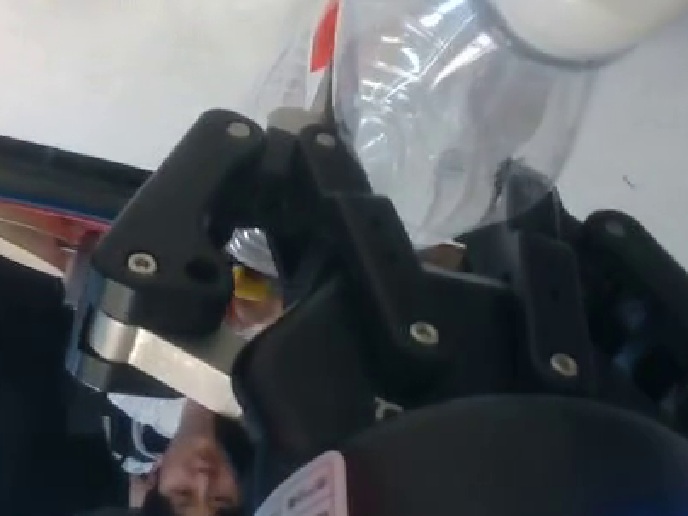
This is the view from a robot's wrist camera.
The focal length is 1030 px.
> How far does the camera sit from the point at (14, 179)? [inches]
48.4 inches.
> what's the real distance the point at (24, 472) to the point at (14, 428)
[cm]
10.8 centimetres.
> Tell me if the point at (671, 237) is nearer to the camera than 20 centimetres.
Nope.
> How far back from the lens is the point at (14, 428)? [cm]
179.5 centimetres.
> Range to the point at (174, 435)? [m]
1.958 metres.
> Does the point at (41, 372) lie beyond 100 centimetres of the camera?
Yep.
